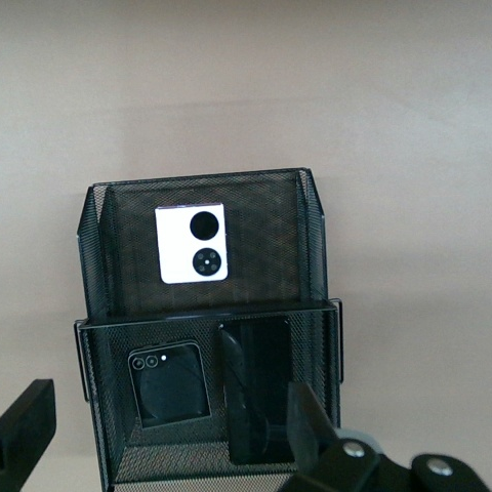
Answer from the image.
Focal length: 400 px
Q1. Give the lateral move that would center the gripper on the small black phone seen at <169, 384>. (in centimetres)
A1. left: 1.9 cm

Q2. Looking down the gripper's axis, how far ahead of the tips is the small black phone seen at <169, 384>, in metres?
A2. about 0.225 m

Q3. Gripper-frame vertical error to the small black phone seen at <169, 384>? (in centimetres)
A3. down: 10.5 cm

